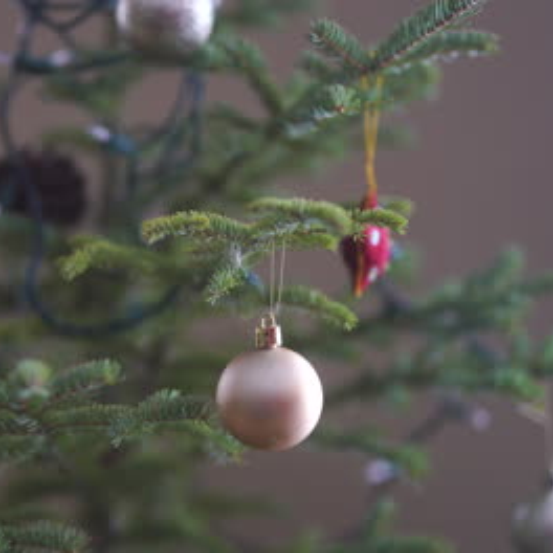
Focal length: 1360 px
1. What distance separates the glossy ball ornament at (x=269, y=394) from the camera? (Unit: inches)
20.8in.
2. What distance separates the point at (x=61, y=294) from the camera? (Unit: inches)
33.0in.
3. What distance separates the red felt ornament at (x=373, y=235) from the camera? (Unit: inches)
24.0in.
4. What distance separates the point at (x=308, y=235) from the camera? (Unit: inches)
21.4in.
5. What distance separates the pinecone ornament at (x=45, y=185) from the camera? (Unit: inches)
29.9in.
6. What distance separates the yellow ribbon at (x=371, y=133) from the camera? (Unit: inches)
24.5in.
